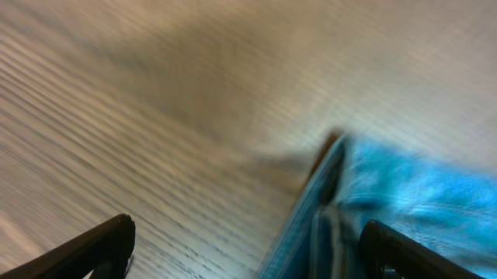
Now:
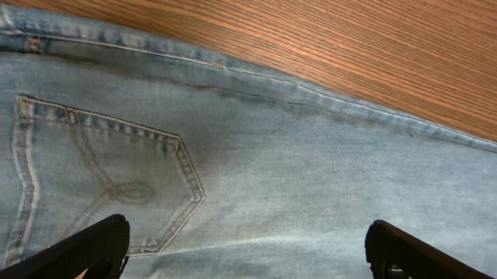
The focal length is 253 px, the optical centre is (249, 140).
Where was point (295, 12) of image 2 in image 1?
out of view
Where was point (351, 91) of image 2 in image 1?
out of view
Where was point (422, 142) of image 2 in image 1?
out of view
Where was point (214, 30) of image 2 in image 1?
out of view
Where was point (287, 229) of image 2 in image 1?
out of view
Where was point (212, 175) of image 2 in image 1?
out of view
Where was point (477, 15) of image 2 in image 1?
out of view
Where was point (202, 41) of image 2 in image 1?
out of view
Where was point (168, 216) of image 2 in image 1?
out of view
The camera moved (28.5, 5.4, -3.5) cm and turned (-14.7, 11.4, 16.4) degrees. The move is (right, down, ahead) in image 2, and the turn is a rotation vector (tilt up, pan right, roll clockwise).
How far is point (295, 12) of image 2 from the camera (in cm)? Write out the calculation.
Match in image 1: out of view, so can't triangulate
Depth by eye: about 22.7 cm
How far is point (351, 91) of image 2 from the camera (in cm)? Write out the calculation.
Match in image 1: out of view, so can't triangulate
Depth by eye: about 25.5 cm
